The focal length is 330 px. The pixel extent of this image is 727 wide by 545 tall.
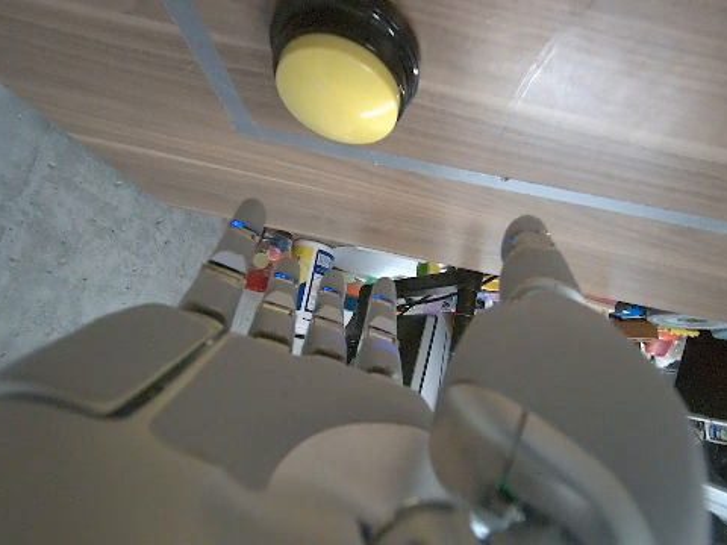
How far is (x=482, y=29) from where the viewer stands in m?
0.17

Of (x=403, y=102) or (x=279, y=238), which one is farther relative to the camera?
(x=279, y=238)

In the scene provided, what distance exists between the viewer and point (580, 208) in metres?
0.30

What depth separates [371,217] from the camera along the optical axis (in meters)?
0.42

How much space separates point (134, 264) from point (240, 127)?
34.8cm

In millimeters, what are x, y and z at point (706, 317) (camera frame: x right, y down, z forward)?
(543, 65, 486)

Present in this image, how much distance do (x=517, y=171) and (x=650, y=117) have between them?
9.1cm

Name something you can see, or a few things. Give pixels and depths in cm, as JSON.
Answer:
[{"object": "button", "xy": [341, 79], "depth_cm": 17.8}]

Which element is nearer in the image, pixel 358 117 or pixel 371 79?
pixel 371 79

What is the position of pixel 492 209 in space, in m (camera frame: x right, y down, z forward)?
(0.134, -0.060, 0.336)

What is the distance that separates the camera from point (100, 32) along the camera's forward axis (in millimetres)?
242

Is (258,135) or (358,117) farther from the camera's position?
(258,135)

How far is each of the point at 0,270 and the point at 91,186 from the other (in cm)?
12.9

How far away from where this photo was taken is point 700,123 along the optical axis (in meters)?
0.18

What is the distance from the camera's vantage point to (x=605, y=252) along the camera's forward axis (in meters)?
0.36

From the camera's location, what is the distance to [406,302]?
0.70 meters

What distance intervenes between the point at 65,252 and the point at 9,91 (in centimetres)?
15.8

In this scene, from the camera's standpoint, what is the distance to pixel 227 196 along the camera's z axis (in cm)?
46.6
